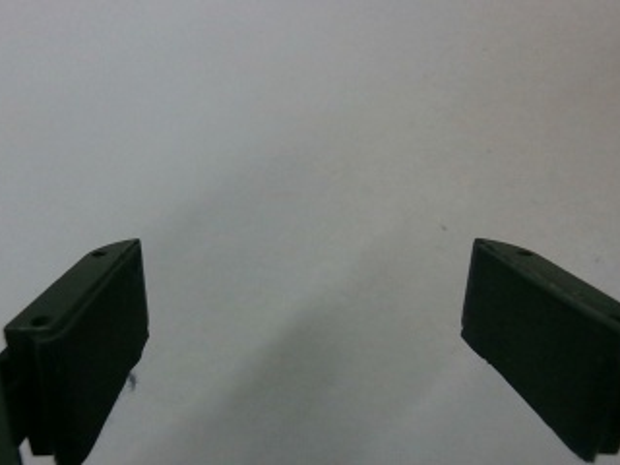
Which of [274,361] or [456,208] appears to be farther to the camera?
[456,208]

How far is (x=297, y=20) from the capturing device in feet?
0.753

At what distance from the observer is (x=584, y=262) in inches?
6.31

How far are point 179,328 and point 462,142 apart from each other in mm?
141

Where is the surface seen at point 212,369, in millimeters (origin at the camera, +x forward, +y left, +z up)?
(148, 35, -49)

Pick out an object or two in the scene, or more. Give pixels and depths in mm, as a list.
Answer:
- bare white tabletop [270,146]: 192 mm

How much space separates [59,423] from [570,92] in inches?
8.85

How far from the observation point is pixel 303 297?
15.9 cm

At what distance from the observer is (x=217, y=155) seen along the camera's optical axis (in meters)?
0.191

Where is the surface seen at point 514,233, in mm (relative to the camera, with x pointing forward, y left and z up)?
(167, -77, 0)

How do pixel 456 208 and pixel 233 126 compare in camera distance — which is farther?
pixel 233 126

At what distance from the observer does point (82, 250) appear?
0.171 m

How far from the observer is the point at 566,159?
18.1 centimetres

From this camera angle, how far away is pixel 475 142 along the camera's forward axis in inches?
7.35

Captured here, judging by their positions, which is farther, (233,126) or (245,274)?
(233,126)

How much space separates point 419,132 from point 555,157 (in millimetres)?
55

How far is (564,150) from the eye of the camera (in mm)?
183
